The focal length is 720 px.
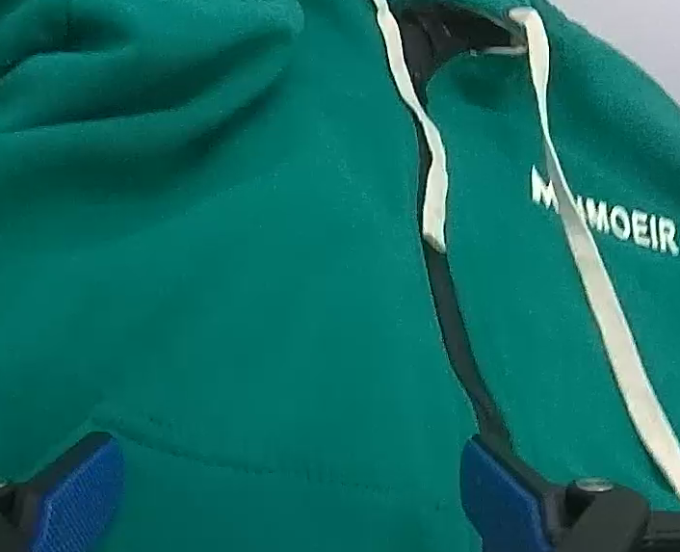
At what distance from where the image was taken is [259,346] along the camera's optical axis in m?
0.205

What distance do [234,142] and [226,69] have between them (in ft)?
0.109

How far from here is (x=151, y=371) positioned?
18.3 cm

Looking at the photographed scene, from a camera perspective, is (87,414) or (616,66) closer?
(87,414)

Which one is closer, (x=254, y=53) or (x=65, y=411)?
(x=65, y=411)

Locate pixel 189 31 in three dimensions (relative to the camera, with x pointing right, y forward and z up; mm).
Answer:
(-55, 253, 91)

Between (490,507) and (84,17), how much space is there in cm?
20.6

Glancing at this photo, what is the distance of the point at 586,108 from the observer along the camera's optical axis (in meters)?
0.420

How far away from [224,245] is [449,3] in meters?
0.306

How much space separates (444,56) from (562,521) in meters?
0.405

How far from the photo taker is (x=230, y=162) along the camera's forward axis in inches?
10.10

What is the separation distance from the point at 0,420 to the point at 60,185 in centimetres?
7.7

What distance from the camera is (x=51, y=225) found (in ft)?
0.638

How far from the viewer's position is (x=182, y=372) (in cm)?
18.8

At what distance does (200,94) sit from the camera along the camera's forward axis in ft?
0.863

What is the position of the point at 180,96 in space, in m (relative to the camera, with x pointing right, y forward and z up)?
(-0.058, 0.254, 0.066)

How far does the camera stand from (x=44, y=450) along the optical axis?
15.4 cm

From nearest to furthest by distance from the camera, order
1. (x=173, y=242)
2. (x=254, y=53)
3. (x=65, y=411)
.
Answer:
(x=65, y=411) → (x=173, y=242) → (x=254, y=53)

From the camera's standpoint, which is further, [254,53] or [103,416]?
[254,53]

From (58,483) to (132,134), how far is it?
0.469 ft

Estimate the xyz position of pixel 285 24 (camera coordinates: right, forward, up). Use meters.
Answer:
(-0.024, 0.318, 0.116)

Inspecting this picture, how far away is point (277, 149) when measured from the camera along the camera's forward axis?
27.4 cm

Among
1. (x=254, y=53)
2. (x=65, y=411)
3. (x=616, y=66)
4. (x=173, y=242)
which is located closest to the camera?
(x=65, y=411)
